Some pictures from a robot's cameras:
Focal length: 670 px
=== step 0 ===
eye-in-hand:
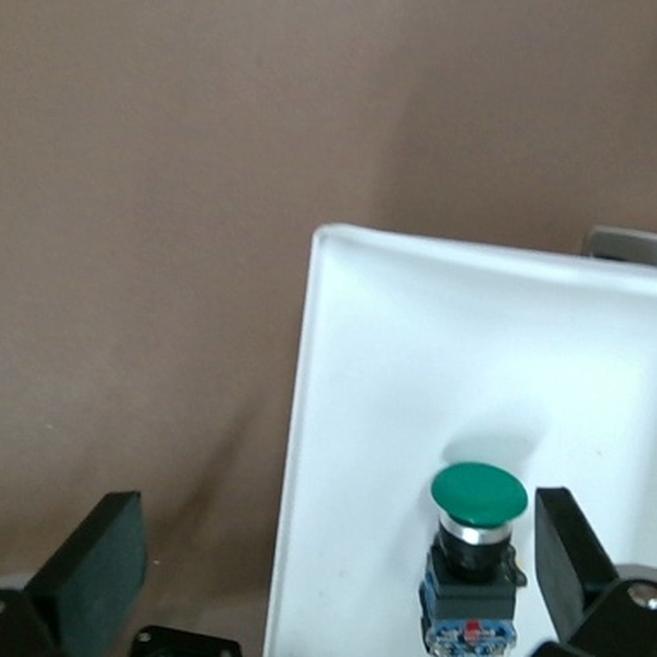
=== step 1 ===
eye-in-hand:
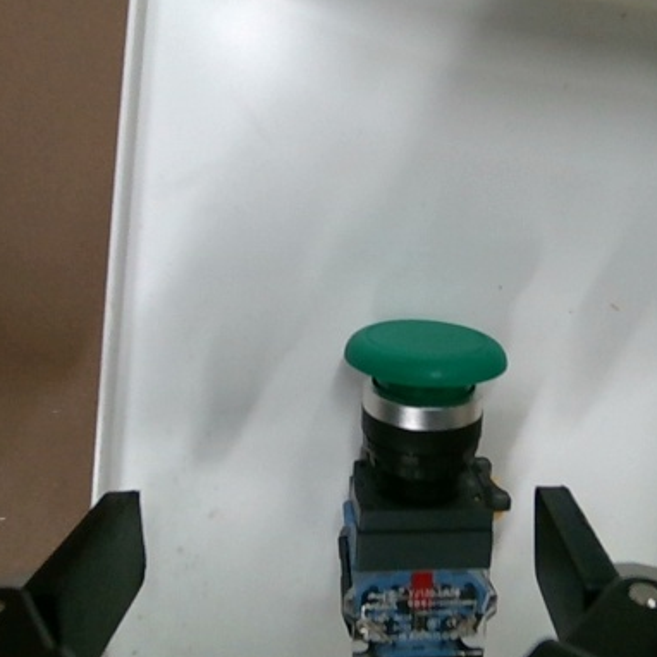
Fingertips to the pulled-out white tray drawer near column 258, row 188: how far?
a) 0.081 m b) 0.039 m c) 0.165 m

a) 0.081 m

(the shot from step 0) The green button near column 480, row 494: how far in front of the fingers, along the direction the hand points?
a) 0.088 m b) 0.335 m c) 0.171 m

a) 0.088 m

